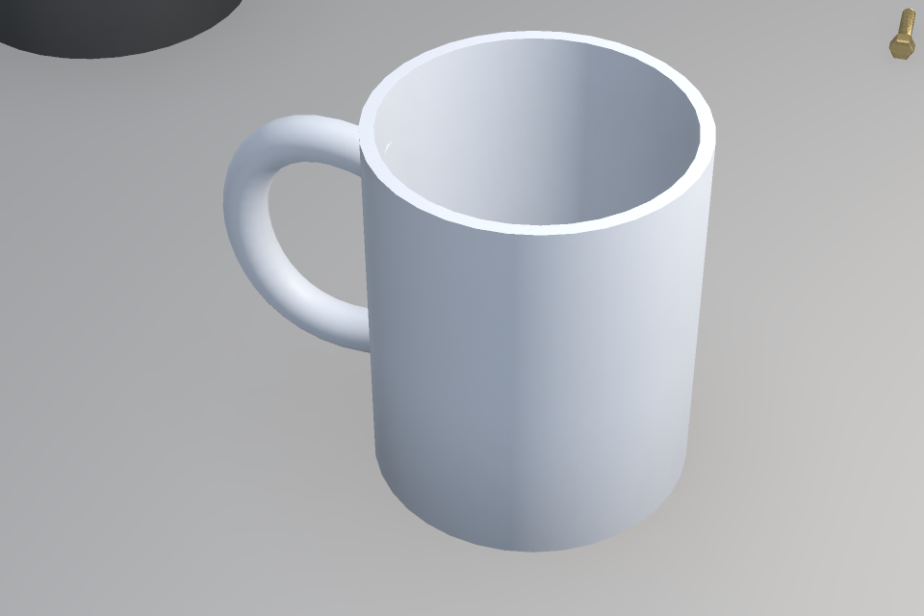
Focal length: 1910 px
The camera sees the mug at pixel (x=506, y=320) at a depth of 365 millimetres.
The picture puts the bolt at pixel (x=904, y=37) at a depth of 550 millimetres.
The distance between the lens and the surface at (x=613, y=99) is 407 millimetres.
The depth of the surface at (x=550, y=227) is 353 millimetres.
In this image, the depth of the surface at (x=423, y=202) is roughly 359 millimetres.
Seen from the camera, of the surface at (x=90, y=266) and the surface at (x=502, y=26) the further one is the surface at (x=502, y=26).
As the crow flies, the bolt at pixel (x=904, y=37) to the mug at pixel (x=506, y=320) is 234 millimetres.
